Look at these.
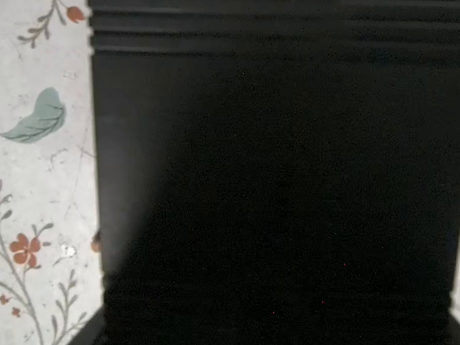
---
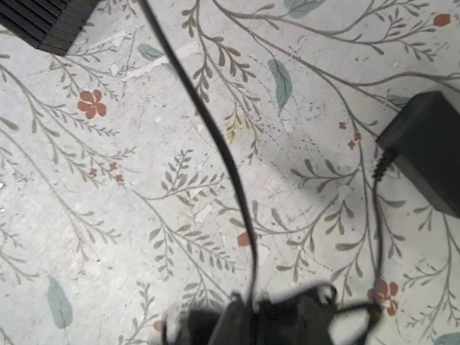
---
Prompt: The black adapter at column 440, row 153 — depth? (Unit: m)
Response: Roughly 0.184 metres

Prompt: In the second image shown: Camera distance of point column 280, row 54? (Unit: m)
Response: Roughly 0.203 metres

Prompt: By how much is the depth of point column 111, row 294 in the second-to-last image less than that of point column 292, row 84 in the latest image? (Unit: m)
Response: 0.124 metres

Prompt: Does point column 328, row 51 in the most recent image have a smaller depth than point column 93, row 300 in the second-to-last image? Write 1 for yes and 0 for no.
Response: 0

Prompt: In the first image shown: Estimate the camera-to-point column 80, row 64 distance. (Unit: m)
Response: Roughly 0.141 metres

